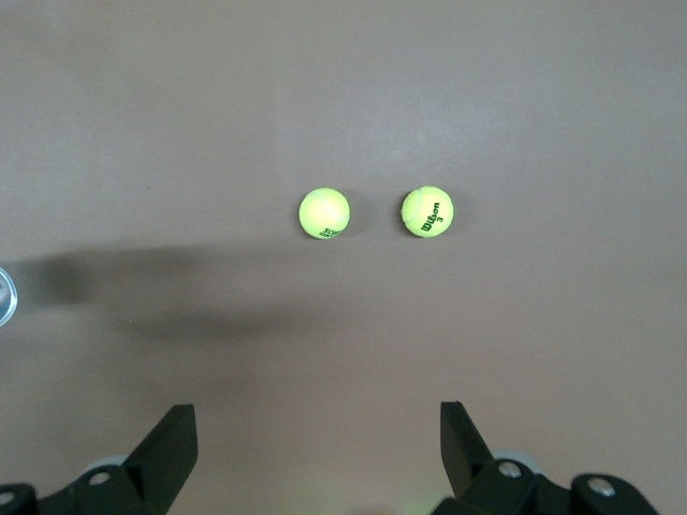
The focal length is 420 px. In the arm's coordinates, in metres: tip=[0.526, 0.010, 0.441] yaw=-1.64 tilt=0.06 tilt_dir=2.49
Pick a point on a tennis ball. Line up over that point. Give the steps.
Tennis ball: pixel (325, 211)
Spot straight below the gripper: (345, 249)
Offset right in the image ~ -0.024 m
Offset up in the image ~ 0.057 m
Image right, in the arm's axes = (cos(yaw), sin(yaw)) = (cos(-1.64), sin(-1.64)) = (-0.069, -0.998)
Image up, in the arm's axes = (-sin(yaw), cos(yaw)) = (0.998, -0.069)
Move = offset right * image right + offset up * image up = -0.024 * (-0.069, -0.998) + 0.057 * (0.998, -0.069) = (0.059, 0.020) m
Goal = tip + move = (0.526, 0.010) + (0.059, 0.020) = (0.585, 0.030) m
Length of the move = sqrt(0.059**2 + 0.020**2) = 0.062 m
Lined up before moving (within 0.02 m)? 0.062 >= 0.02, so no
